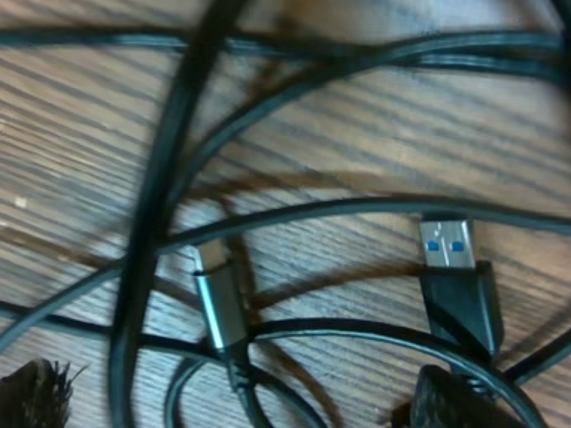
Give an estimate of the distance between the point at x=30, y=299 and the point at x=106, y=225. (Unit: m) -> Straight line: 0.039 metres.
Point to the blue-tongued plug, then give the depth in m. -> x=450, y=251, 0.124 metres
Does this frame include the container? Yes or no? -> No.
